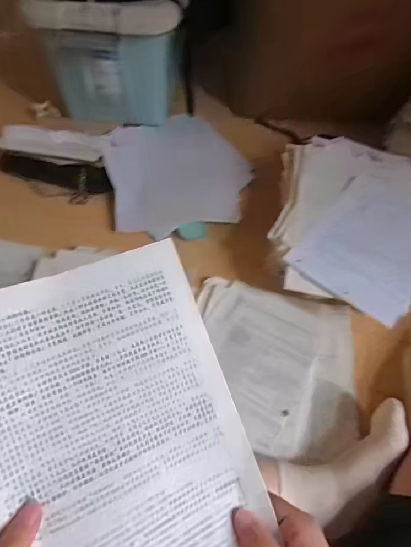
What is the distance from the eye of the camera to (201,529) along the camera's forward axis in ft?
0.92

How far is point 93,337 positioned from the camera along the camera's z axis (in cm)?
28.6

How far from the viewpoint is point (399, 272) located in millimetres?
593

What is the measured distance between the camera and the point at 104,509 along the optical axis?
0.866ft

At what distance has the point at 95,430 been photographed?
0.911 feet

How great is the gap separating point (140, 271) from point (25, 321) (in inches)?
3.70

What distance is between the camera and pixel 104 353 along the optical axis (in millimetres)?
287

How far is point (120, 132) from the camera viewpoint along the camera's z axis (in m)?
0.83

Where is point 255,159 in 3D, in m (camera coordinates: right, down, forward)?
(0.129, -0.293, 0.935)

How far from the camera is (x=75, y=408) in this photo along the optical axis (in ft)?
0.91

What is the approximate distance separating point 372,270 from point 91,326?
1.565ft

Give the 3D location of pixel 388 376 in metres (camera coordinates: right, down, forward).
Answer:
(0.307, 0.173, 0.611)

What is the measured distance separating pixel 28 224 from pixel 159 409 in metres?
0.61

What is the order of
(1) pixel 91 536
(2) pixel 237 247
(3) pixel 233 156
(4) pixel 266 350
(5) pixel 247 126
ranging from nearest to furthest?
1. (1) pixel 91 536
2. (4) pixel 266 350
3. (2) pixel 237 247
4. (3) pixel 233 156
5. (5) pixel 247 126

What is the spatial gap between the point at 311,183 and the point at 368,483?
501mm

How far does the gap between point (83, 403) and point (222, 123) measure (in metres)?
0.89

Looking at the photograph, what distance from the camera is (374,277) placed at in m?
0.59

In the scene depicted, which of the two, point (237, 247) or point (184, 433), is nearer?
point (184, 433)

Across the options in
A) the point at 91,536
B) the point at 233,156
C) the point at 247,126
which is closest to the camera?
the point at 91,536

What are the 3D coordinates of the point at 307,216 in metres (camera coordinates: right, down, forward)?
(0.184, -0.103, 0.657)

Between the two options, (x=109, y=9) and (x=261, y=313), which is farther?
(x=109, y=9)

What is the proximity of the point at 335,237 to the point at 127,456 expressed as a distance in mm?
489

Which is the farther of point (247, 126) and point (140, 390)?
point (247, 126)
